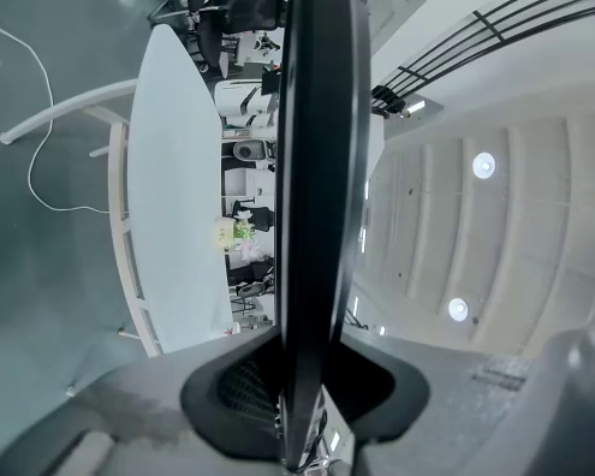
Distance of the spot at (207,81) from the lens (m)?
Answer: Somewhere near 1.612 metres.
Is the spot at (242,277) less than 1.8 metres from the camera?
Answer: no
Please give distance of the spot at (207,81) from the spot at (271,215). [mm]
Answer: 2308 millimetres
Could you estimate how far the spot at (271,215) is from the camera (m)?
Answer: The camera is 3.284 metres from the spot at (271,215).
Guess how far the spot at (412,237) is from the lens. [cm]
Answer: Depth: 530.4 centimetres.
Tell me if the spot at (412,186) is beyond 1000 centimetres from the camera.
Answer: no
